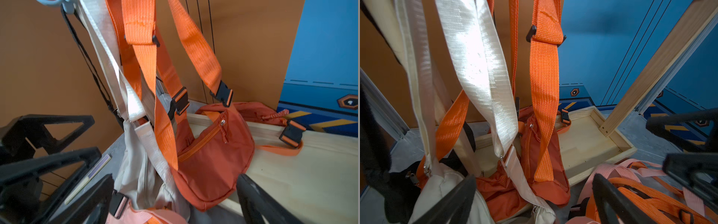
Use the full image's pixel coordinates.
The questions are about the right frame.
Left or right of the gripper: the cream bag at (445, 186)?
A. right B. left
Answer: B.
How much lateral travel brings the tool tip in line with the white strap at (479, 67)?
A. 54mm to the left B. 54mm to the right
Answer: A.
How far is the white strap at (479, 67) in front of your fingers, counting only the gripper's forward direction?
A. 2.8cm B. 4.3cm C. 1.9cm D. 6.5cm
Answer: D.
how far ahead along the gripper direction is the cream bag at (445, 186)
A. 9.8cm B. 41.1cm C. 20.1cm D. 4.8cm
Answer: D.
